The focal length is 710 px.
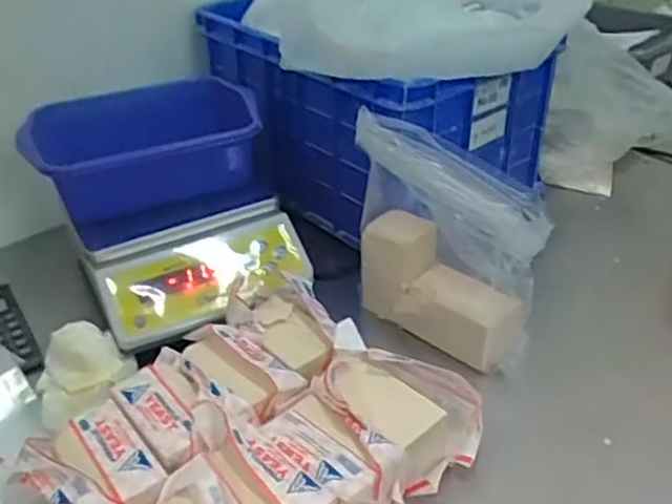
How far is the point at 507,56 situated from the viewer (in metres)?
1.024

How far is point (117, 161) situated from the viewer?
0.878 metres

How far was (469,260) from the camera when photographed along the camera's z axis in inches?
31.68

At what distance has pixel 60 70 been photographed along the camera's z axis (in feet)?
5.231

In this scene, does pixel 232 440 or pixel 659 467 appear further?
pixel 659 467

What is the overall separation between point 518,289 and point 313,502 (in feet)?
1.128

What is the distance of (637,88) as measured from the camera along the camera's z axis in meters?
1.065

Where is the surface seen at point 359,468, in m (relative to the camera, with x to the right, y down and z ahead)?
(0.020, 0.187, 0.612)

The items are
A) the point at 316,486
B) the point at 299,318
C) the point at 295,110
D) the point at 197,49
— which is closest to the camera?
the point at 316,486

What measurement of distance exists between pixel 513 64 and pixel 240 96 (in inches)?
16.14

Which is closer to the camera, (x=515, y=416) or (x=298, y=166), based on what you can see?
(x=515, y=416)

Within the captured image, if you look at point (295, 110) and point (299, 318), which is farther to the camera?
point (295, 110)

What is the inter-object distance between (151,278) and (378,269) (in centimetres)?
27.2

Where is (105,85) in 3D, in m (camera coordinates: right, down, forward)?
(-0.518, -0.374, 1.591)

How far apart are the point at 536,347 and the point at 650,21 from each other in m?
1.087

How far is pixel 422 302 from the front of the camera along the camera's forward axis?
0.826m

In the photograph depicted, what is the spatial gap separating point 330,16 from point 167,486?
0.801 metres

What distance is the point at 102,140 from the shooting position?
0.987m

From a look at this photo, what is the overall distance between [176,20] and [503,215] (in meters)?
0.968

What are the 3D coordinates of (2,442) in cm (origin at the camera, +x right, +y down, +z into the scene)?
(-35.8, 20.5, 76.0)

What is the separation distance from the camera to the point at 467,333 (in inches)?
31.15

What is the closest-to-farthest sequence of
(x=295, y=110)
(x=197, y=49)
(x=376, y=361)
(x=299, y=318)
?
(x=376, y=361), (x=299, y=318), (x=295, y=110), (x=197, y=49)

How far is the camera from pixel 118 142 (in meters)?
0.986
